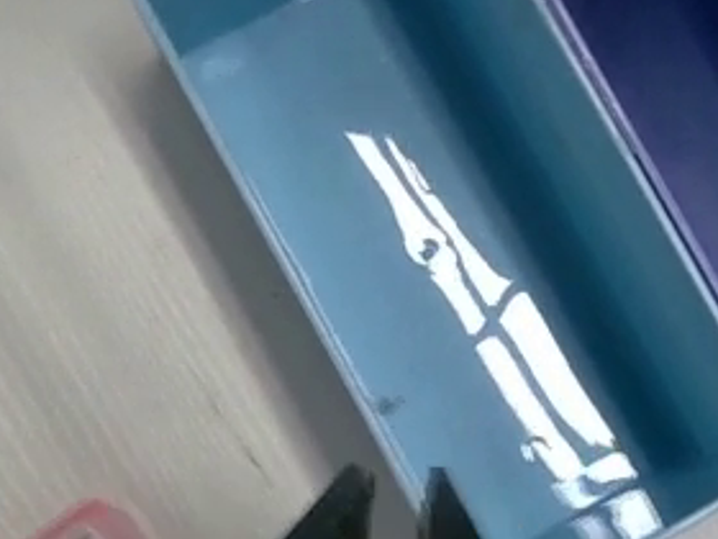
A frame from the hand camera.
Query: How far is the light blue tray at column 385, row 57 from the spot at pixel column 388, row 85? Measure in centimeters.
Result: Straight line: 0.8 centimetres.
Query: camera to the light blue tray at column 385, row 57 distance pls
Measure in centimeters.
Result: About 28.1 centimetres from the camera.
Query: Range to the spot at pixel column 132, row 440? Measure in centimeters.
Result: Approximately 26.6 centimetres.
Query: Camera-to-spot at pixel column 34, row 137 range? Measure in centimeters.
Result: Looks like 28.0 centimetres.
Query: Please report how much more distance separates the camera from the spot at pixel column 262, row 39 than from the spot at pixel column 570, row 183. Measure in centimeters.
Result: 3.7 centimetres.
Query: I'd like the distance from the camera to the spot at pixel column 388, row 85. Measure in centimeters.
Result: 28.0 centimetres or so.
